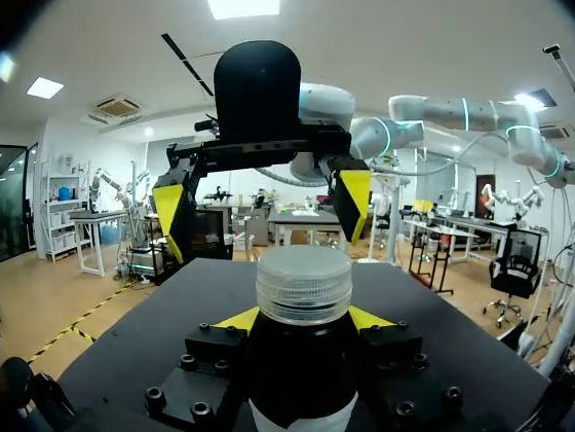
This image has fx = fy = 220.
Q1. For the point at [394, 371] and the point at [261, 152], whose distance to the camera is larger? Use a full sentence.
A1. Between the point at [394, 371] and the point at [261, 152], the more distant from the lens is the point at [261, 152].

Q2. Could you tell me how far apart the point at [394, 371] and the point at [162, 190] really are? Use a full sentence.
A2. In the real scene, the point at [394, 371] and the point at [162, 190] are separated by 14.3 cm, point to point.

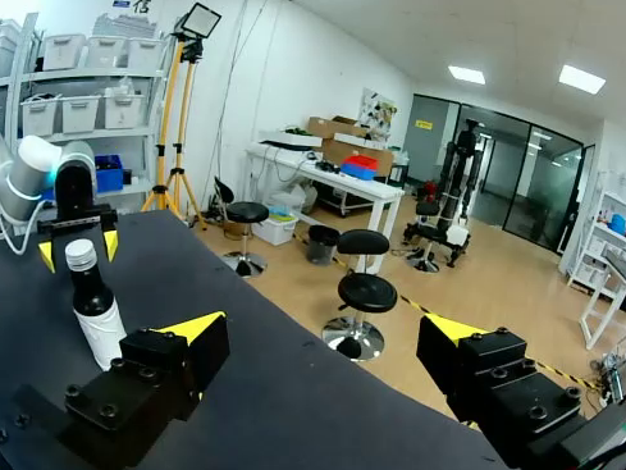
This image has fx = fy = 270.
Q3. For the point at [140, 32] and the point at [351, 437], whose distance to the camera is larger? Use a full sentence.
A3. Between the point at [140, 32] and the point at [351, 437], the more distant from the lens is the point at [140, 32].

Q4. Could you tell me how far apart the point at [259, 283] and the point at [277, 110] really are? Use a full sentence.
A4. In the real scene, the point at [259, 283] and the point at [277, 110] are separated by 201.1 cm, point to point.

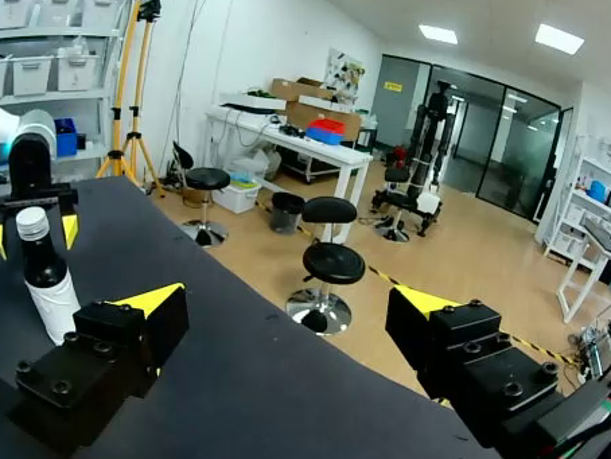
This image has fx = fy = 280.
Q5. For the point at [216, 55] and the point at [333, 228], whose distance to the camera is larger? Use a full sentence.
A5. Between the point at [216, 55] and the point at [333, 228], the more distant from the lens is the point at [216, 55].

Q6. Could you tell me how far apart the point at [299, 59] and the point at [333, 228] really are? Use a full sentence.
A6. In the real scene, the point at [299, 59] and the point at [333, 228] are separated by 273.6 cm, point to point.

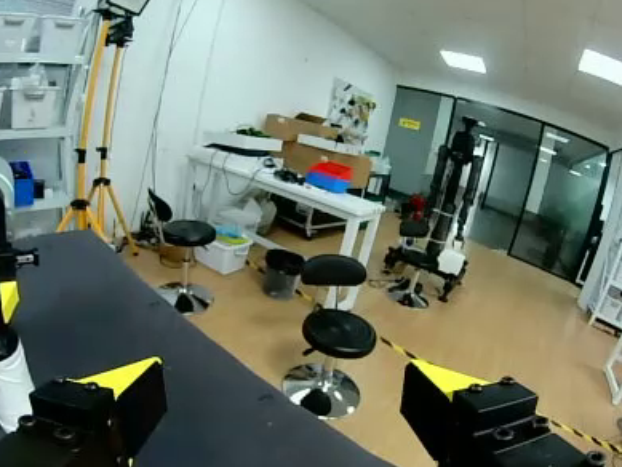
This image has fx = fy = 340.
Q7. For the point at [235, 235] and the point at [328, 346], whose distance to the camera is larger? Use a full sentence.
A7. Between the point at [235, 235] and the point at [328, 346], the more distant from the lens is the point at [235, 235].

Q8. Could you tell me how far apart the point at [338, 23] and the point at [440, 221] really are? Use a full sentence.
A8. In the real scene, the point at [338, 23] and the point at [440, 221] are separated by 272.2 cm, point to point.

